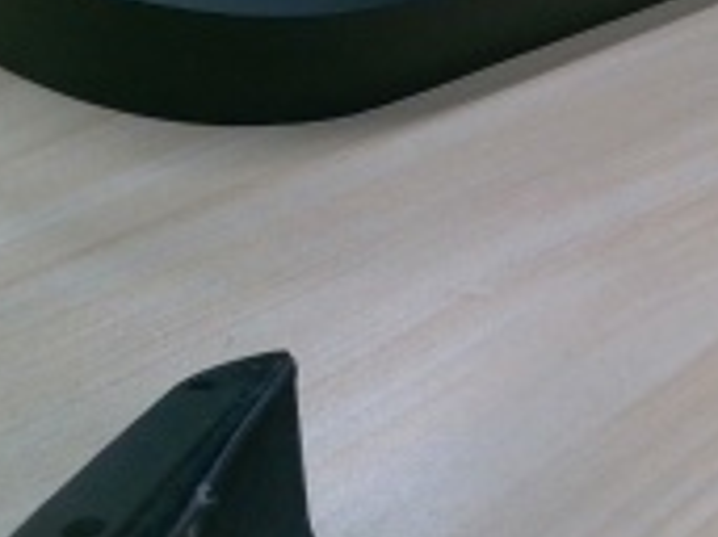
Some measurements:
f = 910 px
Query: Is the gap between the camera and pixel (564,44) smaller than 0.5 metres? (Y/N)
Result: Y
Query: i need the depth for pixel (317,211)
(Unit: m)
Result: 0.196 metres
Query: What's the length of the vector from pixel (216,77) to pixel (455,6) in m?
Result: 0.054 metres
